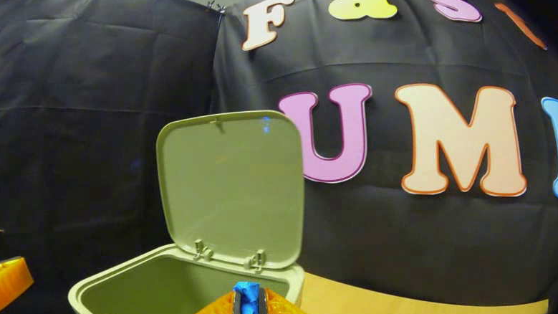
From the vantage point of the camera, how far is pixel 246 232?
27.2 centimetres

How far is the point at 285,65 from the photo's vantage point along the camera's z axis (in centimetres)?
80.3

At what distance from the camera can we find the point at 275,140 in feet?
0.835

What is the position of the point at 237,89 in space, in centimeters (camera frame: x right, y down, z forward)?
(-16.2, -33.1, 95.6)

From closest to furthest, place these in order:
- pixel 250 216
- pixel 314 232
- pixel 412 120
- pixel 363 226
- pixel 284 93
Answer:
pixel 250 216 → pixel 412 120 → pixel 363 226 → pixel 314 232 → pixel 284 93

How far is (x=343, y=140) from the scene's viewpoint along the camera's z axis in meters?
0.663

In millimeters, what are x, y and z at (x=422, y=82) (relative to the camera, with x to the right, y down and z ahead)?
(391, -251, 525)

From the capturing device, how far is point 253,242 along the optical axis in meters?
0.269

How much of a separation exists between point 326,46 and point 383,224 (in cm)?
63.9

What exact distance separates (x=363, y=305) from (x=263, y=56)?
3.273 feet

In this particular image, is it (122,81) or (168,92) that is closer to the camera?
(122,81)

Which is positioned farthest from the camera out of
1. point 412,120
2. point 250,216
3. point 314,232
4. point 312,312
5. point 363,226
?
point 314,232

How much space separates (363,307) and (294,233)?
0.432 metres

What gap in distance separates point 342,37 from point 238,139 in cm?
64.6

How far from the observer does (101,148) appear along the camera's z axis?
2.316 ft

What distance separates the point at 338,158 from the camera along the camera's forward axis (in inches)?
26.38

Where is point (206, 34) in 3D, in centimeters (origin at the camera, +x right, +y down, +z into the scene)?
(-32.9, -75.0, 103.8)

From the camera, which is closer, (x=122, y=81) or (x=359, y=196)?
(x=359, y=196)

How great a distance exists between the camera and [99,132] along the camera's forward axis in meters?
0.699

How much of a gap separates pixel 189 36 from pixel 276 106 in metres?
0.644

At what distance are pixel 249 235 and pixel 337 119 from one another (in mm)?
514

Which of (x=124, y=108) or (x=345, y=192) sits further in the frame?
(x=124, y=108)

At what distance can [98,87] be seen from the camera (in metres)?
0.687
